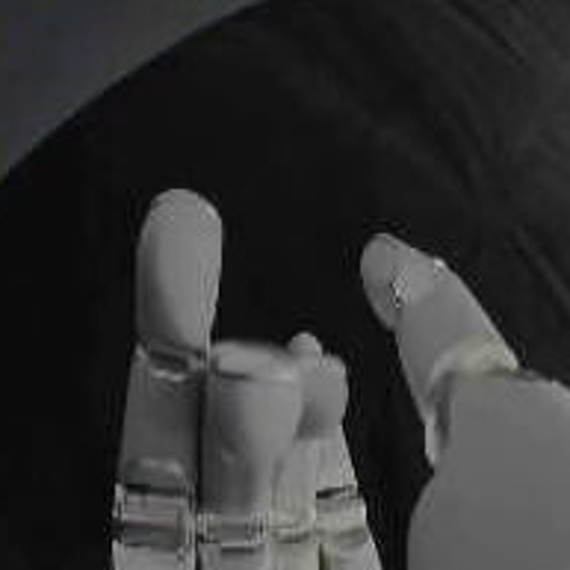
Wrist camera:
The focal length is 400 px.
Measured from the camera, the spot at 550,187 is 100.8 centimeters away.
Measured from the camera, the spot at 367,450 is 56.5 centimeters away.
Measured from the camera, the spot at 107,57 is 26.0 centimeters away.
